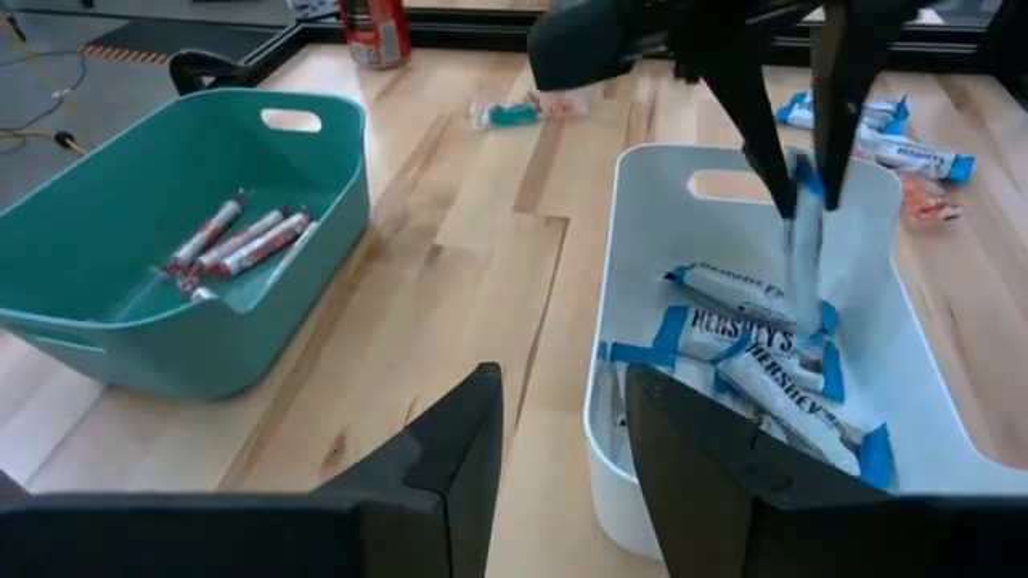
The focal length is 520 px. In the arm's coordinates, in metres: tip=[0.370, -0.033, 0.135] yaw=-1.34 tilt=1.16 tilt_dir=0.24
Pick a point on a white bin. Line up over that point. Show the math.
White bin: pixel (677, 227)
Going straight down, the gripper lands: below the image
Gap right in the image ≈ 0.081 m
Gap up in the image ≈ 0.184 m
Image right, in the arm's axes = (cos(yaw), sin(yaw)) = (cos(-1.34), sin(-1.34)) = (0.229, -0.973)
Image up, in the arm's axes = (-sin(yaw), cos(yaw)) = (0.973, 0.229)
Move = gap right × image right + gap up × image up = 0.081 × (0.229, -0.973) + 0.184 × (0.973, 0.229) = (0.198, -0.037) m
Goal = tip + move = (0.370, -0.033) + (0.198, -0.037) = (0.568, -0.070) m
Length of the move = √(0.198² + (-0.037)²) = 0.201 m
Already lined up (within 0.02 m)? 0.201 ≥ 0.02, so no
